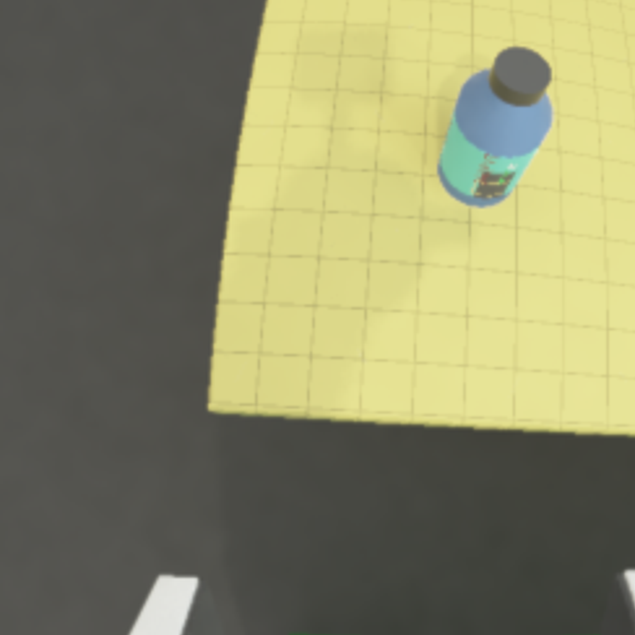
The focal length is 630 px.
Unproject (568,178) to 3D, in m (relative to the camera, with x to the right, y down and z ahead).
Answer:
(0.167, -0.099, 0.395)

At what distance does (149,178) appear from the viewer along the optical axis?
4.034 feet

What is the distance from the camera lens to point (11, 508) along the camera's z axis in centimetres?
109.4

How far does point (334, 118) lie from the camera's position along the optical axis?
0.412m

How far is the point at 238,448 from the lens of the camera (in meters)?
1.097

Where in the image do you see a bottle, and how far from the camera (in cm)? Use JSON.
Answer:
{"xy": [495, 128], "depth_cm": 30.6}

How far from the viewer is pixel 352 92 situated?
0.416m

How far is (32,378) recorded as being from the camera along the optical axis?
114.9cm

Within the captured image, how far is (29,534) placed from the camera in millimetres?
1080

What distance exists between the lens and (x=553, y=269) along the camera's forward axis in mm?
380
